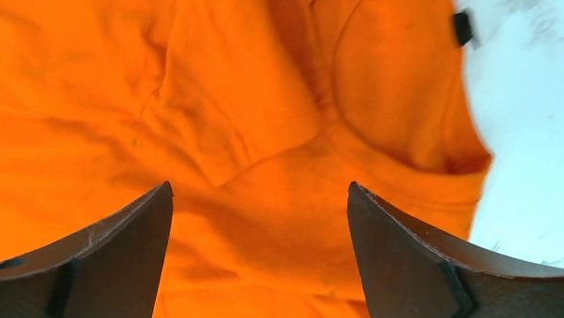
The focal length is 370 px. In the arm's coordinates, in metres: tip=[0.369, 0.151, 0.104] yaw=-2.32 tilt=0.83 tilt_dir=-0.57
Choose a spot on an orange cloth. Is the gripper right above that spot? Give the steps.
Orange cloth: pixel (261, 65)
Where the gripper would land: (287, 168)
Gap right in the image ≈ -0.011 m
Gap up in the image ≈ 0.062 m
Image right, in the arm's axes = (cos(yaw), sin(yaw)) = (cos(-2.32), sin(-2.32)) = (-0.681, -0.732)
Image up, in the arm's axes = (-sin(yaw), cos(yaw)) = (0.732, -0.681)
Move = gap right × image right + gap up × image up = -0.011 × (-0.681, -0.732) + 0.062 × (0.732, -0.681) = (0.053, -0.034) m
Target = tip + move = (0.369, 0.151) + (0.053, -0.034) = (0.422, 0.117) m
Length of the move = √(0.053² + (-0.034)²) = 0.063 m
Lined up (within 0.02 m)? 0.063 ≥ 0.02, so no
